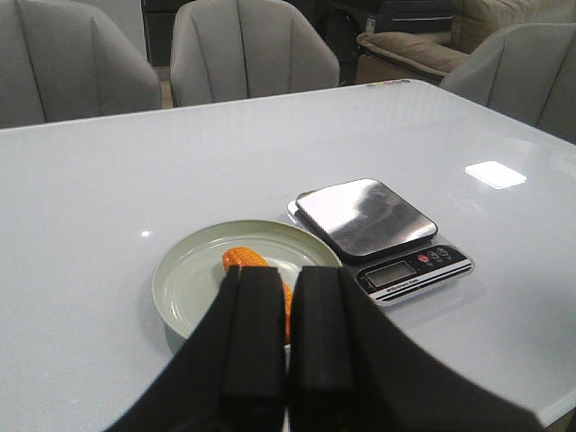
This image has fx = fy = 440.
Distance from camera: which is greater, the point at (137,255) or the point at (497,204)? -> The point at (497,204) is more distant.
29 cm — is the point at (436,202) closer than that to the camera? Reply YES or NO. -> NO.
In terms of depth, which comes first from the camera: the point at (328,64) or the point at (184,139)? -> The point at (184,139) is closest.
